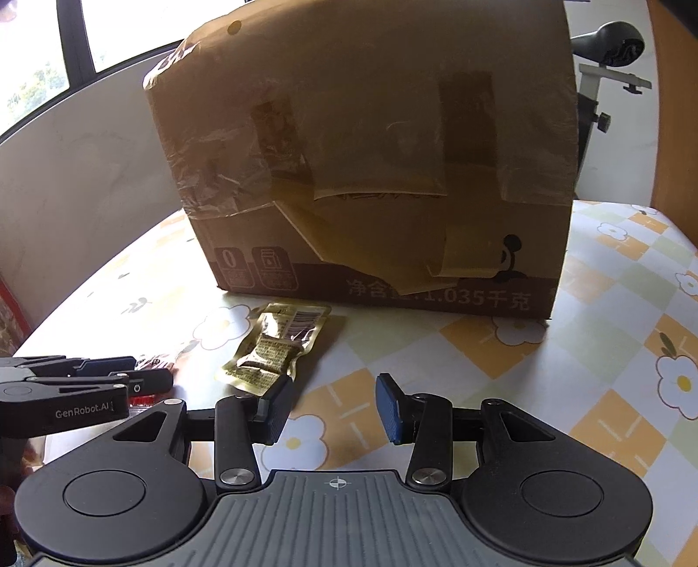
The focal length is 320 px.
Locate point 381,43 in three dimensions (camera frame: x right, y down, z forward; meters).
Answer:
(0.023, -0.128, 0.122)

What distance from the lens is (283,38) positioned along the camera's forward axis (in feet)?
0.43

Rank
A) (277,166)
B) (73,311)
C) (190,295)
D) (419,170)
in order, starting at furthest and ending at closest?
(73,311) → (190,295) → (277,166) → (419,170)

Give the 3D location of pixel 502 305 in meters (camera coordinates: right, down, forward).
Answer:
(0.111, 0.002, 0.199)

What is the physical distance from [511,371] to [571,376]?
0.04 metres

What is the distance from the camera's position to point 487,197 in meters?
0.16

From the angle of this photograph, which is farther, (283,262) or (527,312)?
(283,262)

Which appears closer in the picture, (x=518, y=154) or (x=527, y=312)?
(x=518, y=154)

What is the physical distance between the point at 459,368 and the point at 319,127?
16.3 cm

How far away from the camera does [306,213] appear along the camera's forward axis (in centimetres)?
16.8

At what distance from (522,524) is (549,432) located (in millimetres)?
35

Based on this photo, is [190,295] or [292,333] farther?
[190,295]

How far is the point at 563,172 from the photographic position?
132 millimetres

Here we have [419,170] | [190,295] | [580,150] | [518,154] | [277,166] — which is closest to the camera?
[518,154]

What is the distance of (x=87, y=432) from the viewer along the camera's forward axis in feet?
0.63

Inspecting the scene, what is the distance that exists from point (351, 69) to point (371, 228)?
0.318ft

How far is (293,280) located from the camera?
25.7 centimetres

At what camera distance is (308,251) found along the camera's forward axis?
231 millimetres

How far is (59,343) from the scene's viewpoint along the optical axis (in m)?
0.31

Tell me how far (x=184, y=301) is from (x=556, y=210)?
326 millimetres

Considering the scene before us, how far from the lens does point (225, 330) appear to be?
260 mm

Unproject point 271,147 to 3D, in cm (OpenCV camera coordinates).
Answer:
(-4.0, -9.7, 18.4)

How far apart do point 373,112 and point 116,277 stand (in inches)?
17.57
